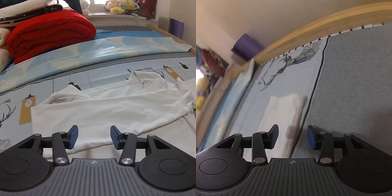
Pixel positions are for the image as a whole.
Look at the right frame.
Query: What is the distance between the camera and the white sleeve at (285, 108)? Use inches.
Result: 9.4 in
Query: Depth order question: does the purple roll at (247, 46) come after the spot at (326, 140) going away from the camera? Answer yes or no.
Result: yes
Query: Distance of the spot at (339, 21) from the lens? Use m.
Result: 0.236 m
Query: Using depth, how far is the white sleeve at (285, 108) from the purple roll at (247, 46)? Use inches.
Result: 35.4 in
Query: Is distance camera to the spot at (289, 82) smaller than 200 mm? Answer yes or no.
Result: no
